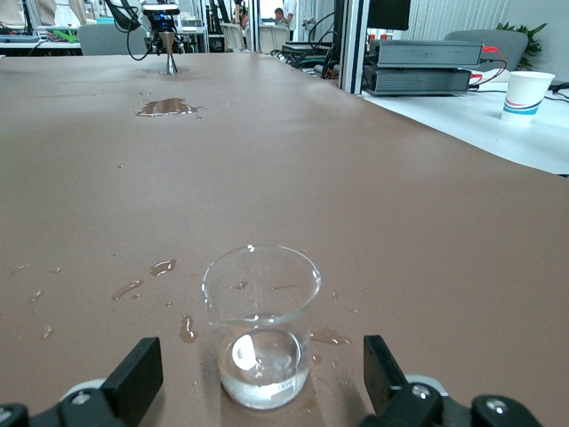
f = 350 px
### Which of the point at [529, 92] and the point at [20, 207] is at the front, depth-wise?
The point at [20, 207].

### By what amount is the point at [199, 87] deeper than the point at [197, 155]?
Approximately 0.421 metres.

### I'm trying to tell which is farther from the camera, the point at [220, 382] or the point at [484, 322].
The point at [484, 322].

### the point at [364, 360] further than 0.08 metres from cam
Yes.

### I want to know how far the point at [199, 87] is from the point at [220, 382].
Approximately 0.826 metres.

